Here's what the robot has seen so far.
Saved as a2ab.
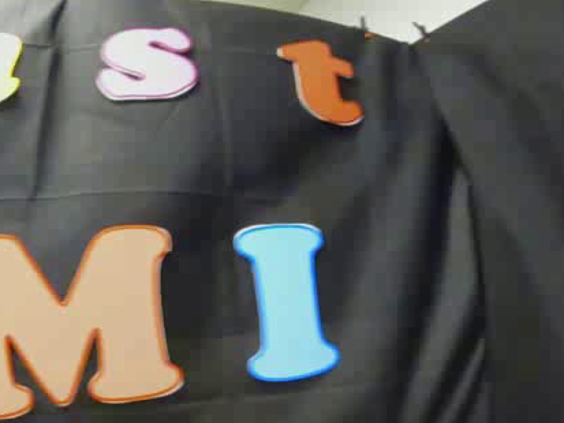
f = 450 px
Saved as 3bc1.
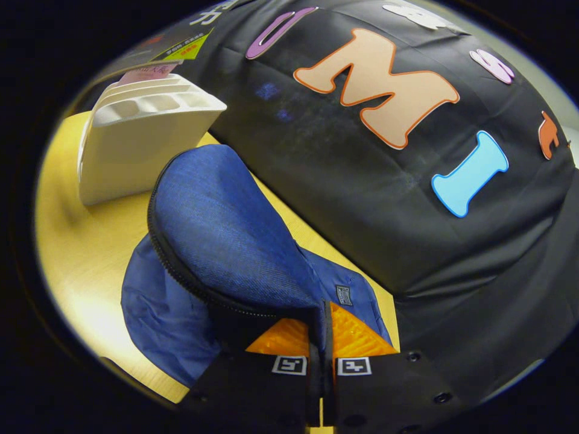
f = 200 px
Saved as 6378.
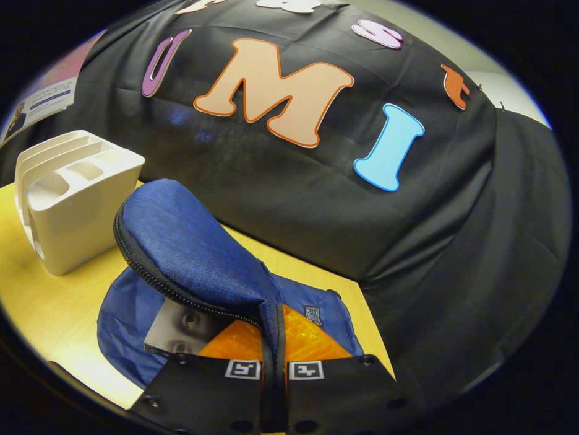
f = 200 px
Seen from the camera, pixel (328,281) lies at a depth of 59 cm.
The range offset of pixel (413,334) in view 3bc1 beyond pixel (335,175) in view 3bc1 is 8 cm.
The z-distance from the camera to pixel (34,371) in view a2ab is 52 cm.
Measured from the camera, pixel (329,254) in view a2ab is 81 cm away.
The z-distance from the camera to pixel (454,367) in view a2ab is 83 cm.
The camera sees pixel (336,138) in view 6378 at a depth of 49 cm.
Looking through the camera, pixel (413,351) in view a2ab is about 82 cm away.
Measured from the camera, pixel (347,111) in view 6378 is 46 cm away.
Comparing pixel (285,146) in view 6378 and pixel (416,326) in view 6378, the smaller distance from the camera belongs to pixel (285,146) in view 6378.
